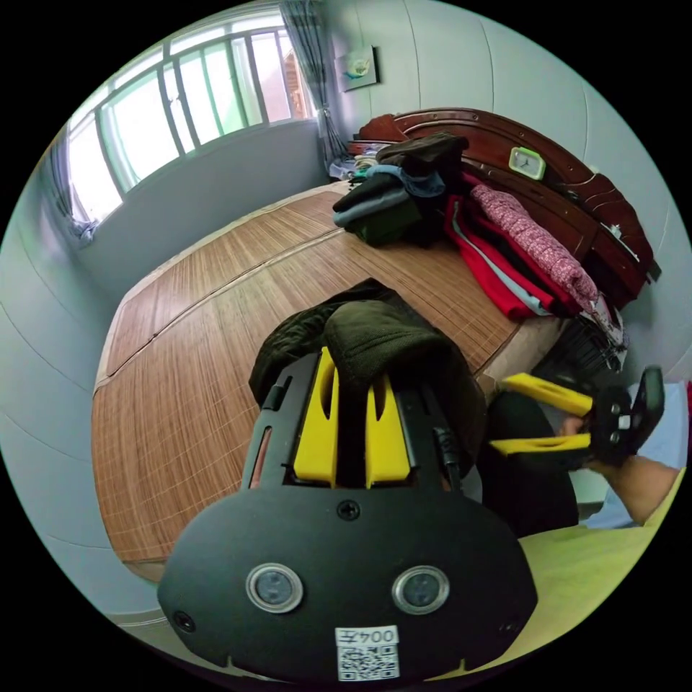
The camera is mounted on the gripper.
What's the camera's distance to point <236, 324>?
Answer: ~22.0 inches
What is the distance between the camera and point <215, 326>?
Answer: ~22.2 inches
Can you tell how far point <221, 200> is from the camera?
Answer: ~50.8 inches
Camera-to-point <282, 186> range?
Answer: ~59.5 inches
How far away does point <437, 269> sit from the point where this was shot?
Answer: ~24.2 inches
I want the one farther from the camera, point <213, 274> or point <226, 463>.
Answer: point <213, 274>
Estimate the true distance between point <213, 274> and point <226, 463>.
Answer: ~30.4 inches
